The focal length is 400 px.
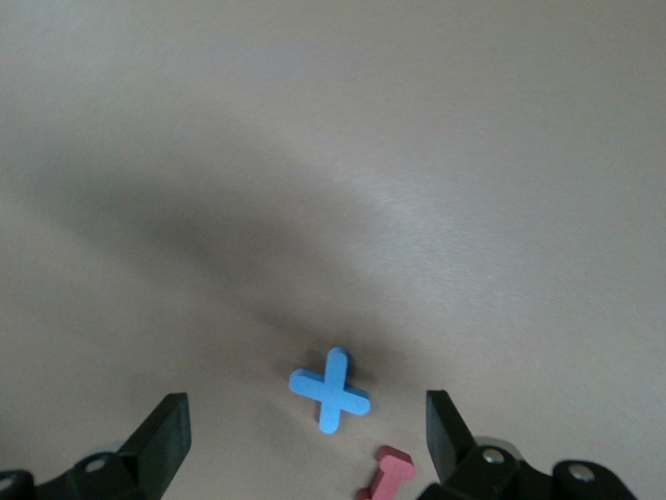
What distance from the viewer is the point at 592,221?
181 millimetres

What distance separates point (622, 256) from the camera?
18.3 centimetres

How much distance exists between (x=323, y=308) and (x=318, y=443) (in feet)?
0.208

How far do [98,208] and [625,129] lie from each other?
23.7 cm

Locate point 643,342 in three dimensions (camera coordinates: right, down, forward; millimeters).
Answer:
(144, 42, 186)

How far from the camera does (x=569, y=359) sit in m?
0.186

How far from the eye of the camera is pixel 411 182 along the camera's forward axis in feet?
0.584

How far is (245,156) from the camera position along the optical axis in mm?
175

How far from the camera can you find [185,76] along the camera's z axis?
172 millimetres

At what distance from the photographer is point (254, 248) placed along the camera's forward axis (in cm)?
17.8

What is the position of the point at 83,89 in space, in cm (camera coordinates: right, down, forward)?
(-10.8, -7.0, 17.1)

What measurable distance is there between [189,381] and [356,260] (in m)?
0.093

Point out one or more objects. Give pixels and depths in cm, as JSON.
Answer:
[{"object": "dark red letter", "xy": [387, 475], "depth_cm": 18.1}]

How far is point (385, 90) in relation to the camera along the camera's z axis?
17.5cm

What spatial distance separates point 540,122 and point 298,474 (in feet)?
0.639
